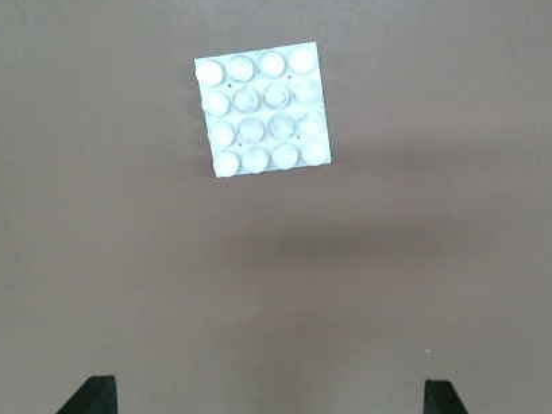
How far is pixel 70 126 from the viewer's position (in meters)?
0.581

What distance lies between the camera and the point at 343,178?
0.572 meters

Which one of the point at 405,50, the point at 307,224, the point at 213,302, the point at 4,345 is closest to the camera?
the point at 405,50

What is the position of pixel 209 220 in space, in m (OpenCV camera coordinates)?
(-0.074, 0.015, 0.599)

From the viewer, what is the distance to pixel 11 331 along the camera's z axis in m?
0.663

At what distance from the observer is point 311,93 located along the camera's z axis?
1.785 feet

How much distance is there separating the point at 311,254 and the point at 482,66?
0.900ft

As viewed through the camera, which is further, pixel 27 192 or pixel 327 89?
pixel 27 192

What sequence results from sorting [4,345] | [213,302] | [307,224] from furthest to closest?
[4,345] → [213,302] → [307,224]

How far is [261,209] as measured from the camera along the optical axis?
0.590 m

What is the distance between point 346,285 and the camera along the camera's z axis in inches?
23.91

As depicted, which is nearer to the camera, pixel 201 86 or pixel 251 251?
pixel 201 86

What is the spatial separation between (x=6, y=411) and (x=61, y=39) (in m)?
0.481

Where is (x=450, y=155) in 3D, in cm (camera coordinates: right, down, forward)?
(18.8, -5.5, 55.3)

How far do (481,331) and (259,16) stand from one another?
437mm

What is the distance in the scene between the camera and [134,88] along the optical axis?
564 millimetres

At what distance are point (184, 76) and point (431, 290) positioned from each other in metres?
0.366

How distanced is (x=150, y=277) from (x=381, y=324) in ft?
0.914

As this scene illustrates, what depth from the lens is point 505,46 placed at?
1.693ft

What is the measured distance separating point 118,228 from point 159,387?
21.4 cm

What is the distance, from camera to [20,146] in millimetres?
593

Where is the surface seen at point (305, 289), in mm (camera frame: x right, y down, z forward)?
(35, 96, 613)
